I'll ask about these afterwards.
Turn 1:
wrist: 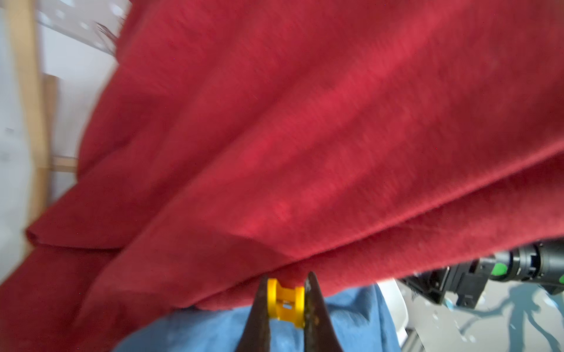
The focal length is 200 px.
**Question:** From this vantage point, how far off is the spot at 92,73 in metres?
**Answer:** I'd say 0.352m.

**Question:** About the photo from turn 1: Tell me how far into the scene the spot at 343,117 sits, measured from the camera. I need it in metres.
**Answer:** About 0.091m.

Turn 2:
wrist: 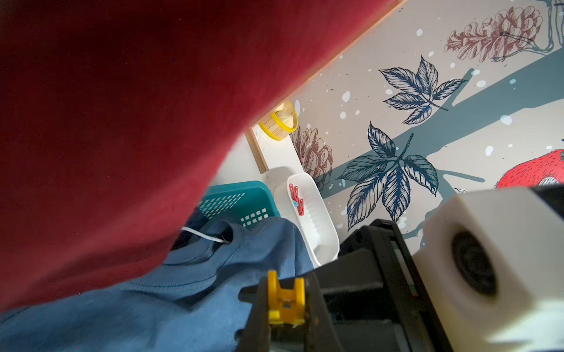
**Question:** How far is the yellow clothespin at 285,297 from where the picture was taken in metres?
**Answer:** It's roughly 0.081m from the lens.

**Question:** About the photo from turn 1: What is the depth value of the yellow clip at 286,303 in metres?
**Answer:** Maybe 0.083m.

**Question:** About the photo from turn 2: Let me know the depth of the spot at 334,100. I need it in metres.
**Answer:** It's 0.737m away.

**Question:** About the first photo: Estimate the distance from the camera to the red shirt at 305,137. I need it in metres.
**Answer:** Approximately 0.098m.

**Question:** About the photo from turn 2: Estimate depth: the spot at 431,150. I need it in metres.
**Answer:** Close to 0.584m.

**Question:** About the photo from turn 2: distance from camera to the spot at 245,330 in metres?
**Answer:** Roughly 0.064m.

